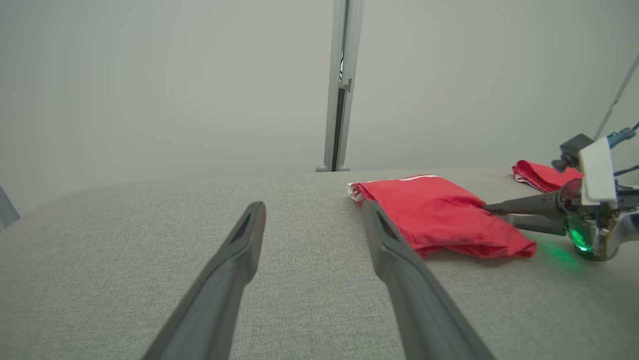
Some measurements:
real distance the spot at x=475, y=269 to the spot at x=208, y=281 (cm)	28
real distance the spot at x=577, y=89 to the spot at x=242, y=139 (cm)	115
real distance the spot at x=65, y=202 to the spot at x=554, y=210 (cm)	66
sensor-to-spot at x=475, y=269 distance (cm)	25
